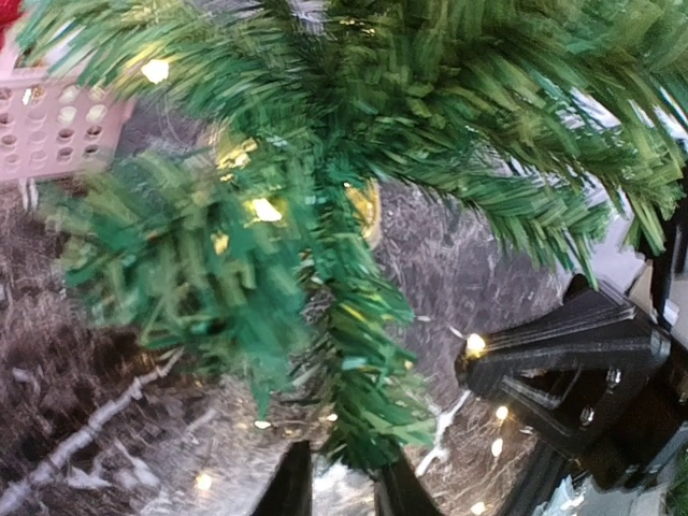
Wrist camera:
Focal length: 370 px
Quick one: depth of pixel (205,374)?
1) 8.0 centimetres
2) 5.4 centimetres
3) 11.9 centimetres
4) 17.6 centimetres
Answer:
4
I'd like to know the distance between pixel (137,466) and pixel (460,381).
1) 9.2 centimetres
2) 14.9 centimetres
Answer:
2
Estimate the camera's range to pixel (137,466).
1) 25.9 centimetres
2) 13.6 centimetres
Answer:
2
